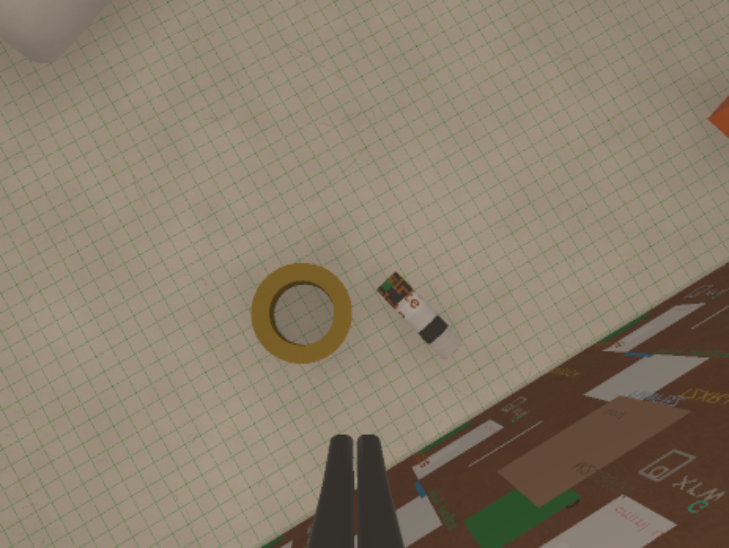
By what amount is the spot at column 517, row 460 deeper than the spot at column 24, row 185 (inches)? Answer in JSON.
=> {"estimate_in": 11.8}
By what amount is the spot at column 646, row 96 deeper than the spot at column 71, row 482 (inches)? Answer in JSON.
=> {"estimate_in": 1.7}
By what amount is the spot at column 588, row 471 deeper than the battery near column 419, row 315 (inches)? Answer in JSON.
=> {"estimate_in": 8.3}
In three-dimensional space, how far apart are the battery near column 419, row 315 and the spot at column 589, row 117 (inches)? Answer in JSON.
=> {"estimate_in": 5.9}
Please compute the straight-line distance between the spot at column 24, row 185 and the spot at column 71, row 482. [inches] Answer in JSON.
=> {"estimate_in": 6.2}
